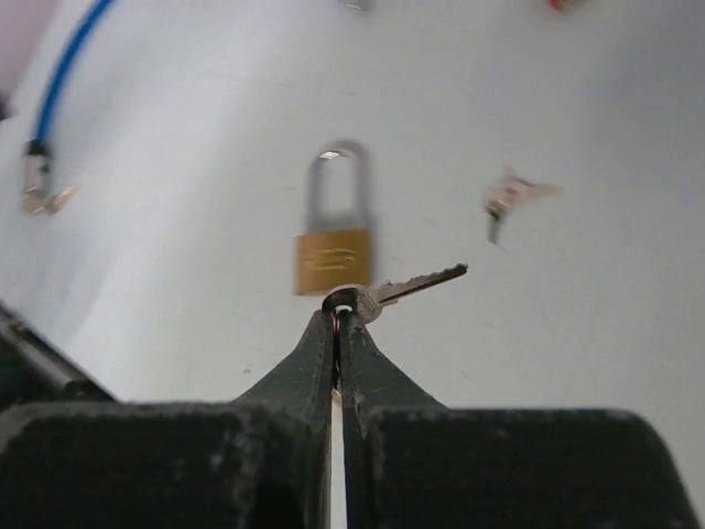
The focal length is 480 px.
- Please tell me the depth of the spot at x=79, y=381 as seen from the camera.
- The depth is 42.3 cm.
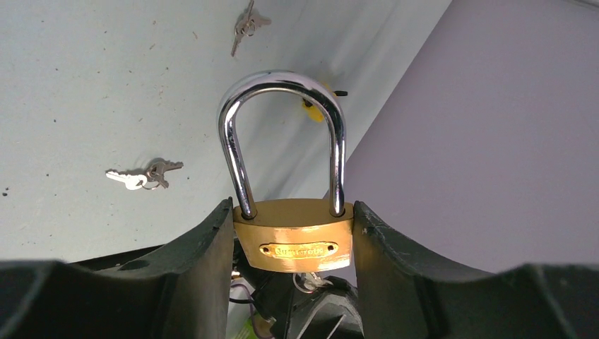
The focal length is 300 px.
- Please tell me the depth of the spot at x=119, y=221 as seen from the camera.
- The depth is 30.3 cm.
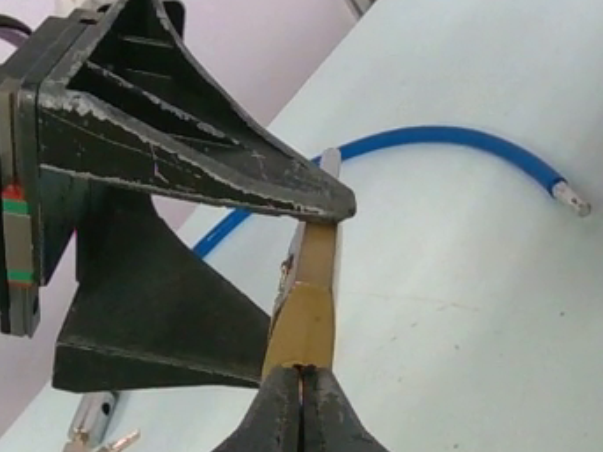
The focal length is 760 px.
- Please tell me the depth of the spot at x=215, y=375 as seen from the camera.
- The depth is 22.3 cm.
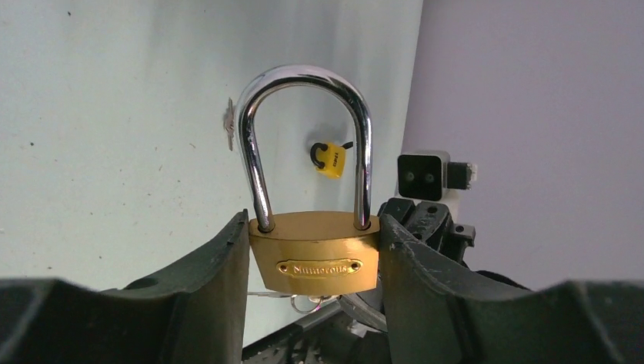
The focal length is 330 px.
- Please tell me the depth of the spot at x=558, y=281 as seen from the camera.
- The depth is 64.2 cm.
